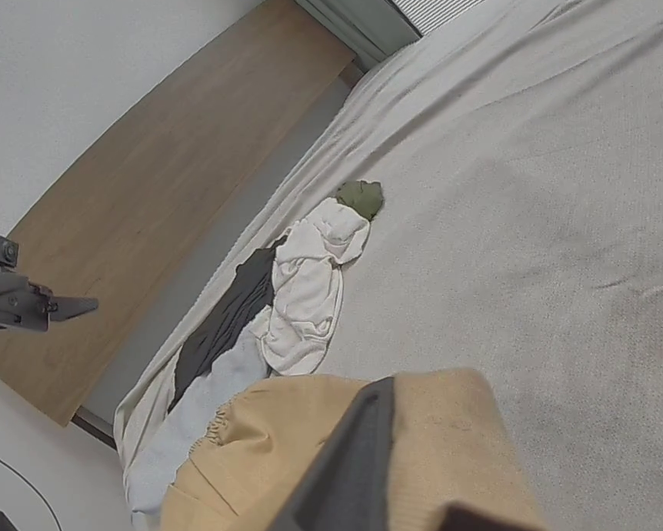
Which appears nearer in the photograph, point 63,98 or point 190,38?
point 63,98

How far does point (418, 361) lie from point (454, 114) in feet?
1.323

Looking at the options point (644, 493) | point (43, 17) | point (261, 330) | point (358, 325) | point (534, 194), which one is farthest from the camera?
point (43, 17)

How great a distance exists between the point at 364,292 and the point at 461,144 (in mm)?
232

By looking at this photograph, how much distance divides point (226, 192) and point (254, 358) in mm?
706

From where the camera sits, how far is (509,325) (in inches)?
10.76

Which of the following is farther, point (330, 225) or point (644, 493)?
point (330, 225)

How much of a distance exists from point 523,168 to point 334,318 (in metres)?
0.274

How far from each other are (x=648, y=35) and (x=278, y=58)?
1.195m

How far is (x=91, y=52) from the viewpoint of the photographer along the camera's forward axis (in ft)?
3.359

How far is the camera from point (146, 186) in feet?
3.447

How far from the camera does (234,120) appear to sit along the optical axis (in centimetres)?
117.5

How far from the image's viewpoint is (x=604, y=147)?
278 mm

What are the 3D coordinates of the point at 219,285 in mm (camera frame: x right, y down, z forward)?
(-271, 53, 978)

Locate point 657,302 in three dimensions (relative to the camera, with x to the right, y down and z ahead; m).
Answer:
(0.182, 0.030, 0.184)

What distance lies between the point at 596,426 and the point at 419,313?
199mm

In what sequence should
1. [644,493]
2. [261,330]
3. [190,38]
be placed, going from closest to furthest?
[644,493] → [261,330] → [190,38]

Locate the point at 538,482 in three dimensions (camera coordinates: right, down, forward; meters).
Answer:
(0.107, 0.125, 0.194)

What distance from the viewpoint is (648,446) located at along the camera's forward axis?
0.502 feet

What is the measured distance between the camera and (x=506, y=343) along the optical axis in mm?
267

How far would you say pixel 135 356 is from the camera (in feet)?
3.433

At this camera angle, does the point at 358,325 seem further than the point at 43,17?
No

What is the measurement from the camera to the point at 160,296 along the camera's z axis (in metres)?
1.080
